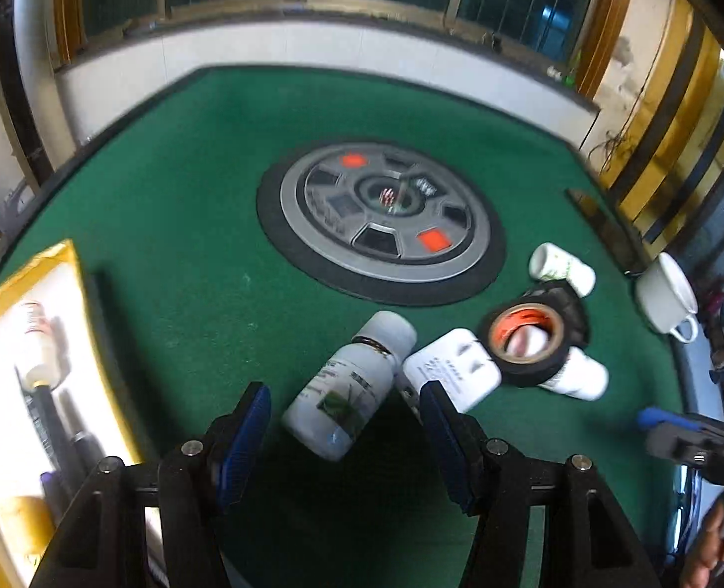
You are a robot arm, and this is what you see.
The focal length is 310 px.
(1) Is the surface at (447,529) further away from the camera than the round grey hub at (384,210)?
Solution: no
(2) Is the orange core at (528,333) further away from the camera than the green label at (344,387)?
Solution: yes
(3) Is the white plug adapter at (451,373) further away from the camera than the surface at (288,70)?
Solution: no
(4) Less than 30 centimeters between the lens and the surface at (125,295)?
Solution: yes
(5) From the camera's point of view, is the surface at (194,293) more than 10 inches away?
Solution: no
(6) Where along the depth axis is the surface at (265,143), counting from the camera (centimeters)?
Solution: Its depth is about 30 centimeters.
